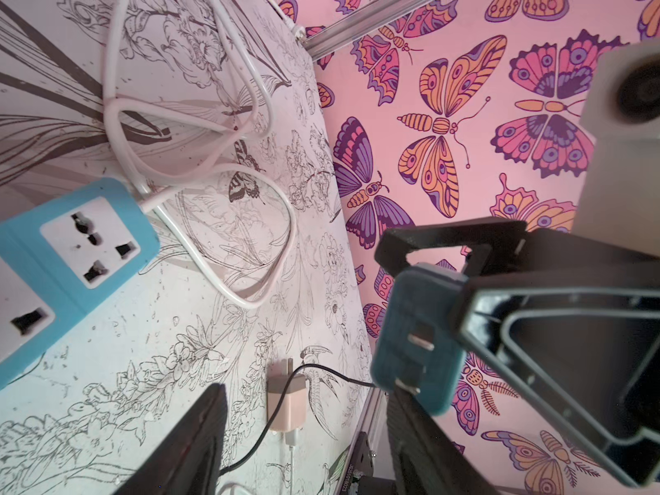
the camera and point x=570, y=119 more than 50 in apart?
no
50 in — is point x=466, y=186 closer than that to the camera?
yes
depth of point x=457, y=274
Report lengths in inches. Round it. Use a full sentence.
In this image, the depth of point x=457, y=274 is roughly 4 in.
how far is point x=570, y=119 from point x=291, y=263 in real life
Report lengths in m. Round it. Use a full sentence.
Measured in 3D, the distance from point x=291, y=263 to point x=570, y=119 is 0.55 m.
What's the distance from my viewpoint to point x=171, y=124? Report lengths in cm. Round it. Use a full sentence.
From where the picture was taken, point x=171, y=124 is about 23 cm away.
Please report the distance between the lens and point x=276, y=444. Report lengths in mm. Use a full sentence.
Relative to the camera, point x=276, y=444 sits at a depth of 286 mm.
